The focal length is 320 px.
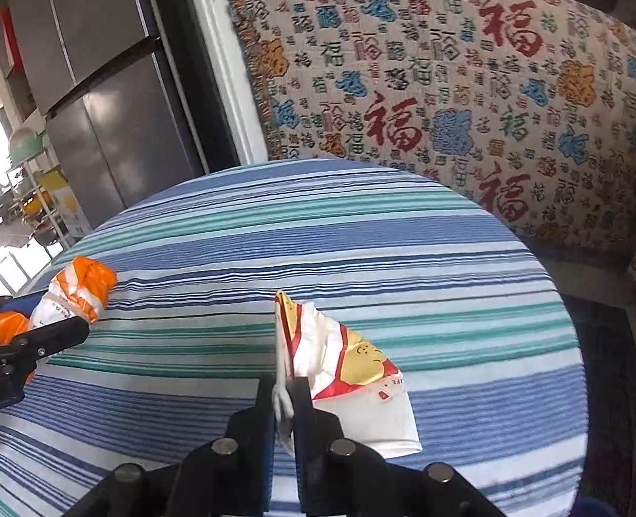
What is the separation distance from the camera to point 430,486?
0.060m

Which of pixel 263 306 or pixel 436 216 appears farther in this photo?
pixel 436 216

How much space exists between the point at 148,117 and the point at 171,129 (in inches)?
3.60

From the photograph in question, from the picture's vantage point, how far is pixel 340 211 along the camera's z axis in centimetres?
35.7

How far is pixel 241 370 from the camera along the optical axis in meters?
0.201

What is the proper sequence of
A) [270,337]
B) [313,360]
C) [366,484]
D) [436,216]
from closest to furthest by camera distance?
[366,484]
[313,360]
[270,337]
[436,216]

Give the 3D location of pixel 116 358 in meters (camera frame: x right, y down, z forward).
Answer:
(-0.167, 0.080, 0.215)

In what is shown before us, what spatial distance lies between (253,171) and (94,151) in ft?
2.770

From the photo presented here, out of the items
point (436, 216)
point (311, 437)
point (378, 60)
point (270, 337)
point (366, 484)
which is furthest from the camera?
point (378, 60)

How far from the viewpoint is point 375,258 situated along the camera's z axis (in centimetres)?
28.4

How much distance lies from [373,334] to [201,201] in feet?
1.056

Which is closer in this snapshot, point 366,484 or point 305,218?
point 366,484

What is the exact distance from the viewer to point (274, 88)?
608mm

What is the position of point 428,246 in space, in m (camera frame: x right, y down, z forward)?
(0.106, -0.013, 0.292)

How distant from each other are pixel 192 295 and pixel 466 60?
23.28 inches

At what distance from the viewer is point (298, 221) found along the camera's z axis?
350 mm

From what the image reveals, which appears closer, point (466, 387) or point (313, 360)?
point (313, 360)

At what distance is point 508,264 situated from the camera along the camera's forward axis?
0.262 metres

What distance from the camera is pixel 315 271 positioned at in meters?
0.278

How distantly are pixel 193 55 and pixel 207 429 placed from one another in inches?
27.70

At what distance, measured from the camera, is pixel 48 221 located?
136.8 centimetres

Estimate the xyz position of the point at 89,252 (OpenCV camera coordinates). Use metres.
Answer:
(-0.326, -0.020, 0.369)

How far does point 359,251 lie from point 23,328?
0.275 metres
